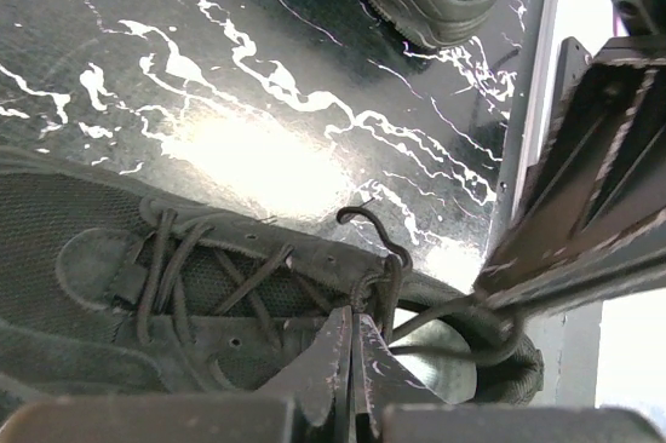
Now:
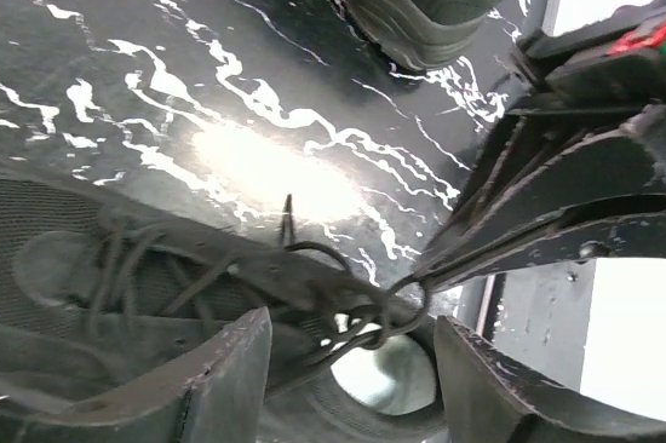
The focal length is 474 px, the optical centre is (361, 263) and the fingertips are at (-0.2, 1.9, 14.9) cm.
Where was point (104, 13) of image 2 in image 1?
out of view
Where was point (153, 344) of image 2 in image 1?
[207, 346]
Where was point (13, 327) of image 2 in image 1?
[55, 334]
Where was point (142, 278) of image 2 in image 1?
[189, 276]
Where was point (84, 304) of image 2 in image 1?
[131, 306]
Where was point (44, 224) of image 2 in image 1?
[82, 221]
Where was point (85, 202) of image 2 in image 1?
[123, 196]
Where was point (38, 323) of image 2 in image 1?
[82, 329]
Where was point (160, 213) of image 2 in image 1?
[199, 205]
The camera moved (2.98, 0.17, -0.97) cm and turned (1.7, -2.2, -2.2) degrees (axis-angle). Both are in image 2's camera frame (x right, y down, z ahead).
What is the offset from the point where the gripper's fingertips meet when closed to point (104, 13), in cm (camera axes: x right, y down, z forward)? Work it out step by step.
Match in image 1: out of view, so can't triangulate
Depth by eye ≈ 26.6 cm
Right of the camera ≈ -14.6 cm
Down from the camera ≈ -14.2 cm
Offset = (right, down, depth) − fingertips = (-14.6, -14.2, 26.6) − (-0.2, 1.9, 14.9) = (-14.4, -16.1, 11.7) cm
Is that point where the fingertips would close? no
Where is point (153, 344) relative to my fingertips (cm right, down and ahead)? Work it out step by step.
Match in image 1: (207, 346)
Lens distortion: small
Without the rotation = (207, 346) rotated by (-1.7, 2.2, 2.2) degrees = (223, 354)
Parallax in x = 223 − 153 = 70 px
Pixels from centre = 223 − 361 = -138 px
Depth = (focal length × move right − pixels from centre × move ahead) ÷ parallax = (474 × 2.98 − (-138) × (-0.97)) ÷ 70 = (1412.52 − 133.86) ÷ 70 = 1278.66 ÷ 70 = 18.3 cm
Right of the camera = (x − centre x) × depth ÷ focal length = (153 − 361) × 18.3 ÷ 474 = -8.0 cm
Down from the camera = (y − centre y) × depth ÷ focal length = (344 − 263) × 18.3 ÷ 474 = 3.1 cm
Offset = (right, down, depth) − fingertips = (-8.0, 3.1, 18.3) − (-0.2, 1.9, 14.9) = (-7.8, 1.2, 3.4) cm
Is that point where the fingertips would close? no
